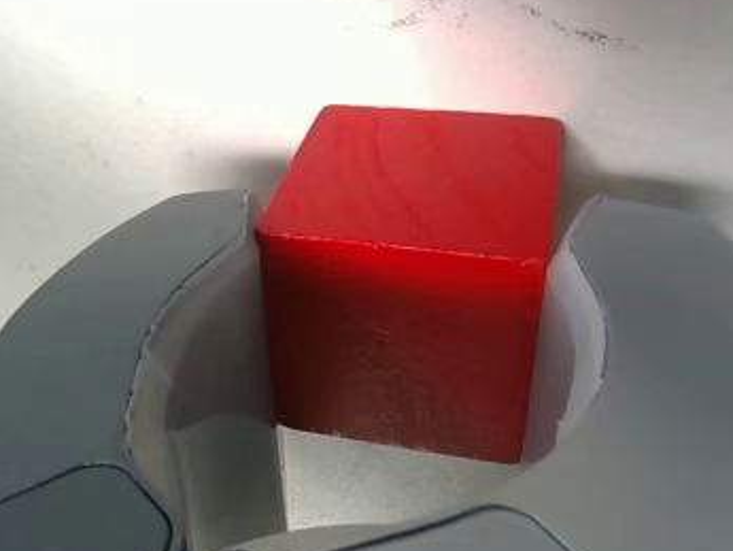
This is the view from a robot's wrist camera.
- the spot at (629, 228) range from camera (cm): 10.3
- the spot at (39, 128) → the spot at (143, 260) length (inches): 3.0
